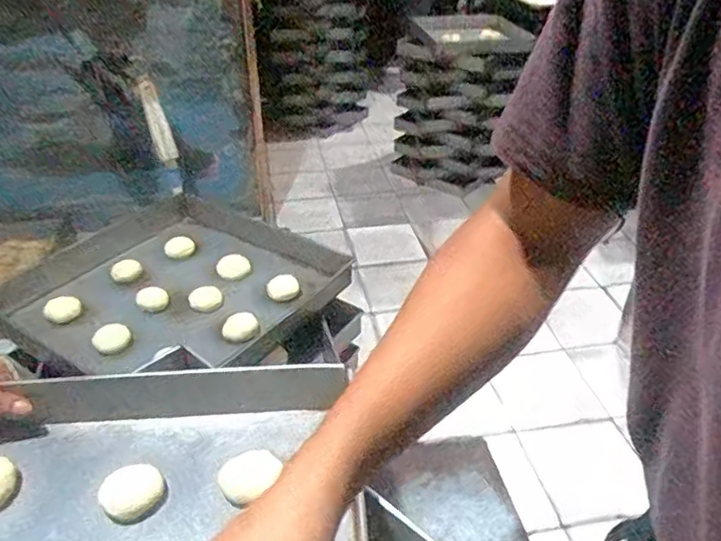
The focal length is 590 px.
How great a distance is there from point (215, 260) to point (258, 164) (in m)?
1.323

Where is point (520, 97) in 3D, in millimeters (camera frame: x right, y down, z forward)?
(91, -99, 337)

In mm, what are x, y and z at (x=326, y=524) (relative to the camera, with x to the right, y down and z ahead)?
(-19, 139, 323)

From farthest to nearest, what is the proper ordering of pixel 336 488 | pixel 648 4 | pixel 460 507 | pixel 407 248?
pixel 407 248, pixel 460 507, pixel 336 488, pixel 648 4

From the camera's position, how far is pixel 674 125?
266mm

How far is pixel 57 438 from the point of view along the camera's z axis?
60.9cm

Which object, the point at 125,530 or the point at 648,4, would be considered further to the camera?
the point at 125,530

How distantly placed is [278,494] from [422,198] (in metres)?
2.337

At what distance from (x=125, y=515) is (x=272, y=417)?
16.8cm

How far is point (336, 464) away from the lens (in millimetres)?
337

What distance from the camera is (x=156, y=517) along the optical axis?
0.547 metres

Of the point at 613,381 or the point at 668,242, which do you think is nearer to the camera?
the point at 668,242

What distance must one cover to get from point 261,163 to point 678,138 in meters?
2.255

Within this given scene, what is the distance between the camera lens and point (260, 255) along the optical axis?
116.3 centimetres

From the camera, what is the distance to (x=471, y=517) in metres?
0.679

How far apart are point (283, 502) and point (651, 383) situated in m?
0.223

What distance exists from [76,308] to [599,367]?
1488 mm

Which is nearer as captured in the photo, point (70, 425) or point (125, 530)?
point (125, 530)

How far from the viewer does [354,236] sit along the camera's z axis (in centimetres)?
243.9

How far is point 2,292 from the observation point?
3.319 feet

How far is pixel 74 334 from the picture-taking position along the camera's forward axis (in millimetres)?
994

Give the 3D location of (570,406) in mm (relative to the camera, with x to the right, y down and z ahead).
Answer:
(616, 398, 1744)

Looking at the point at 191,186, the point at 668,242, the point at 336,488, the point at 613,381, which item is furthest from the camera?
the point at 191,186
